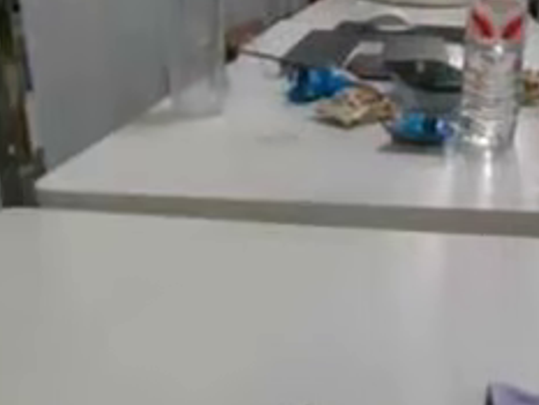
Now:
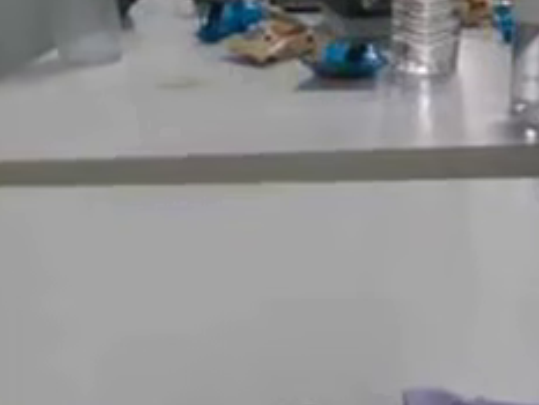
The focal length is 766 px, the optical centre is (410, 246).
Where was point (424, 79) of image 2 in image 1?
[486, 150]
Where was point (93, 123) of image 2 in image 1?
[211, 169]
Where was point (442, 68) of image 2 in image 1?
[502, 141]
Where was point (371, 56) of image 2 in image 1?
[440, 126]
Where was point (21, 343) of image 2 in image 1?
[194, 334]
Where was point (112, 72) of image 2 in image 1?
[217, 125]
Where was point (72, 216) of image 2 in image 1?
[212, 243]
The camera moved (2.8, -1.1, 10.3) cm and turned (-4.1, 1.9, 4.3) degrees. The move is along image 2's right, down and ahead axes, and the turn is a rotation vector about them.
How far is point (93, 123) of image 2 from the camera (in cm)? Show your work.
In image 1: (211, 169)
Lens distortion: small
With the camera's turn undone = (211, 169) rotated by (4.1, -1.9, -4.3) degrees = (174, 129)
Parallax in x = 174 - 93 = 81 px
Pixels from centre = 174 - 410 = -236 px
Depth = (focal length * move right - pixels from centre * move ahead) / parallax = (766 * 2.8 - (-236) * 10.3) / 81 = (2144.8 - (-2430.8)) / 81 = 4575.6 / 81 = 56.5 cm
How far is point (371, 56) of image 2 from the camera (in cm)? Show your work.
In image 1: (440, 126)
Lens distortion: small
With the camera's turn undone = (440, 126) rotated by (4.1, -1.9, -4.3) degrees = (404, 68)
Parallax in x = 404 - 371 = 33 px
Pixels from centre = 404 - 410 = -6 px
Depth = (focal length * move right - pixels from centre * move ahead) / parallax = (766 * 2.8 - (-6) * 10.3) / 33 = (2144.8 - (-61.8)) / 33 = 2206.6 / 33 = 66.9 cm
